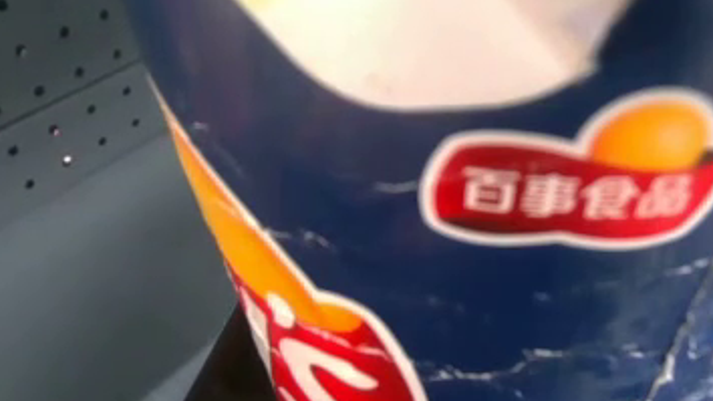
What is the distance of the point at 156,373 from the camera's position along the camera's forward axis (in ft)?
1.009

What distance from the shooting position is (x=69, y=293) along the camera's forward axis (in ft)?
1.116

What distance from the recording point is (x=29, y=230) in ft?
1.223

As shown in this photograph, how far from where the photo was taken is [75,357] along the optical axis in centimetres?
31.2

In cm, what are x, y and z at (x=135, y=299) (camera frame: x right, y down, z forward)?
(-11.1, 5.0, 34.0)

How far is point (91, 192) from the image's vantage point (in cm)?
39.8

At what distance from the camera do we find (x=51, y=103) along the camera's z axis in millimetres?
374

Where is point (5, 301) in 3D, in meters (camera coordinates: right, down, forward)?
(-0.173, 0.050, 0.335)

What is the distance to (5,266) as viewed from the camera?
0.351 meters

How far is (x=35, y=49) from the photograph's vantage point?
0.354m

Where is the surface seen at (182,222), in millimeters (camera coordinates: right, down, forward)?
(-99, 13, 384)

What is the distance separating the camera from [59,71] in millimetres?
369
